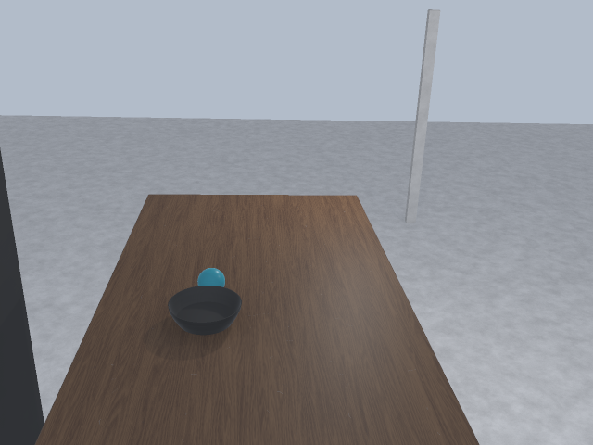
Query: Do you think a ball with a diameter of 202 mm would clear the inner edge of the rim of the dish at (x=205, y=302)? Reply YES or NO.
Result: NO
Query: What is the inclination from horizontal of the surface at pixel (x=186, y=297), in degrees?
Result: 67 degrees
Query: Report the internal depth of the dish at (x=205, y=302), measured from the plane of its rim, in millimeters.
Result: 24 mm
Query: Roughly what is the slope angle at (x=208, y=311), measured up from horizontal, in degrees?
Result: 0 degrees
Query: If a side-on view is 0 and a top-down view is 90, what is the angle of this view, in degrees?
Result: 22 degrees
